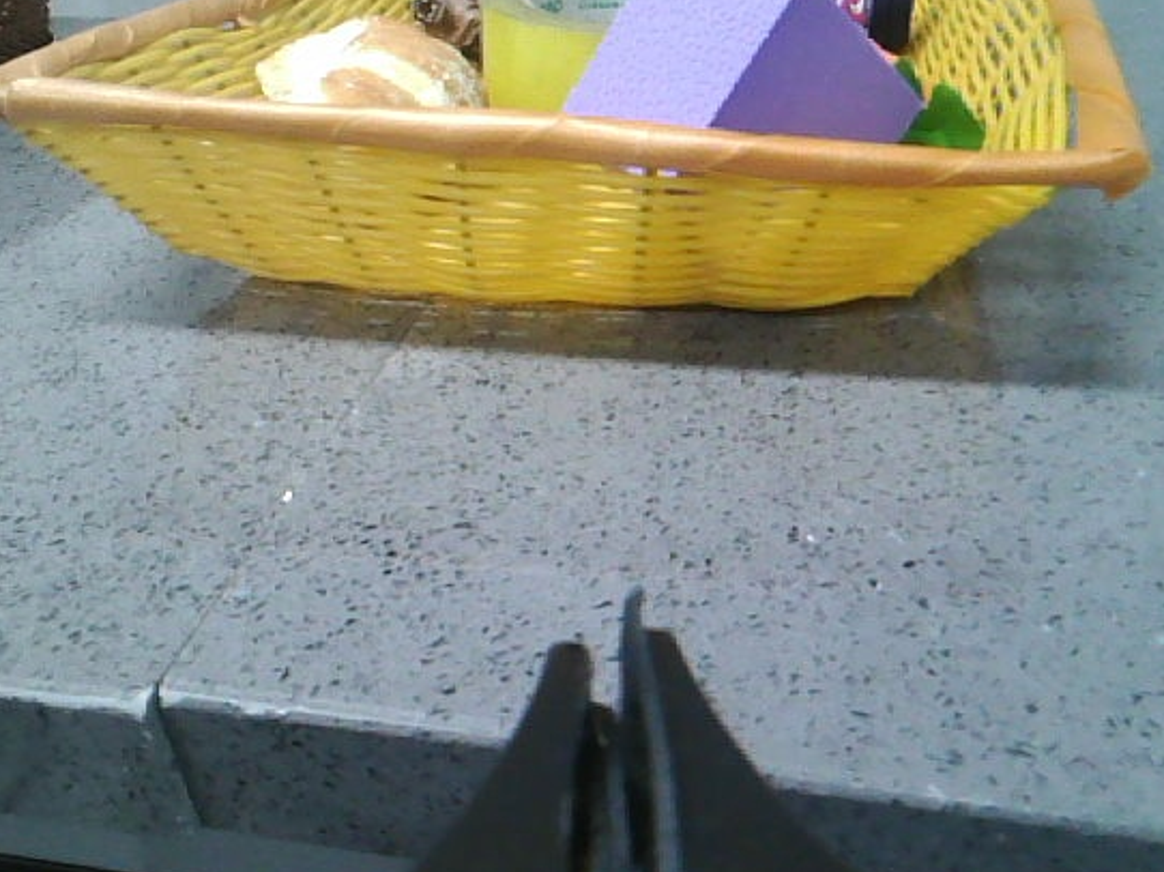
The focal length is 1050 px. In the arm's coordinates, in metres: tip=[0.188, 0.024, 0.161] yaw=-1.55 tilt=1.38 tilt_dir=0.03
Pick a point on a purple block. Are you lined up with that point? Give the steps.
Purple block: pixel (739, 59)
Spot straight below the gripper: below the picture
Gap right in the picture: about 0.033 m
Gap up in the picture: about 0.179 m
Picture right, in the arm's axes = (cos(yaw), sin(yaw)) = (cos(-1.55), sin(-1.55)) = (0.021, -1.000)
Picture up, in the arm's axes = (-sin(yaw), cos(yaw)) = (1.000, 0.021)
Move = gap right * picture right + gap up * picture up = 0.033 * (0.021, -1.000) + 0.179 * (1.000, 0.021) = (0.180, -0.029) m
Goal = tip + move = (0.188, 0.024) + (0.180, -0.029) = (0.368, -0.005) m
Length of the move = sqrt(0.180^2 + (-0.029)^2) = 0.182 m
Lined up (within 0.02 m)? 0.182 >= 0.02, so no
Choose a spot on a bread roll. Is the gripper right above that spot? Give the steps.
Bread roll: pixel (370, 67)
Spot straight below the gripper: below the picture
Gap right in the picture: about -0.073 m
Gap up in the picture: about 0.255 m
Picture right, in the arm's axes = (cos(yaw), sin(yaw)) = (cos(-1.55), sin(-1.55)) = (0.021, -1.000)
Picture up, in the arm's axes = (-sin(yaw), cos(yaw)) = (1.000, 0.021)
Move = gap right * picture right + gap up * picture up = -0.073 * (0.021, -1.000) + 0.255 * (1.000, 0.021) = (0.253, 0.078) m
Goal = tip + move = (0.188, 0.024) + (0.253, 0.078) = (0.441, 0.102) m
Length of the move = sqrt(0.253^2 + 0.078^2) = 0.265 m
Lined up (within 0.02 m)? 0.265 >= 0.02, so no
